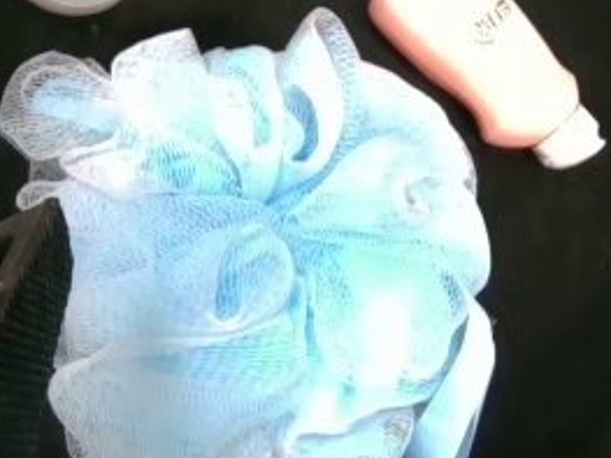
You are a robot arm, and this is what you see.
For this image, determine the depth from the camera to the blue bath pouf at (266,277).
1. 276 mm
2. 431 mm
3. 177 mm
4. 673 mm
3

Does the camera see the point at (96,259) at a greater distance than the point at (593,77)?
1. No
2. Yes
1

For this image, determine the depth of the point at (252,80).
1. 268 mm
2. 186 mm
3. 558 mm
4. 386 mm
2

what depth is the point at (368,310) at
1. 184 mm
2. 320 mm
1

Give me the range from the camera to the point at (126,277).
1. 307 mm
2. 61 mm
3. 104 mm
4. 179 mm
4

